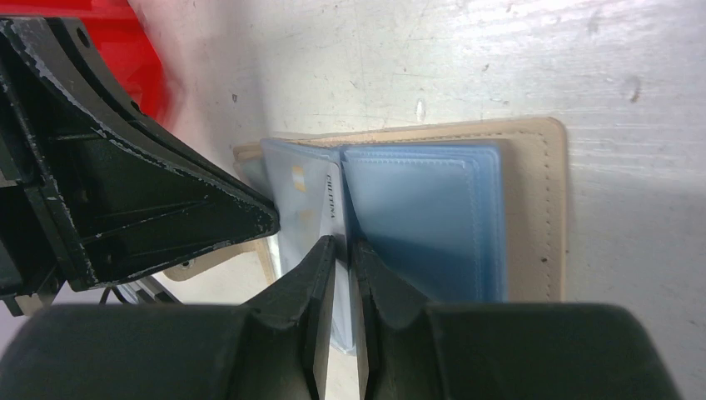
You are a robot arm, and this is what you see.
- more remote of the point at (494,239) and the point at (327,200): point at (327,200)
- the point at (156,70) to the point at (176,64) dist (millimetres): 25
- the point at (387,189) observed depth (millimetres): 123
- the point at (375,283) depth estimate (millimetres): 93
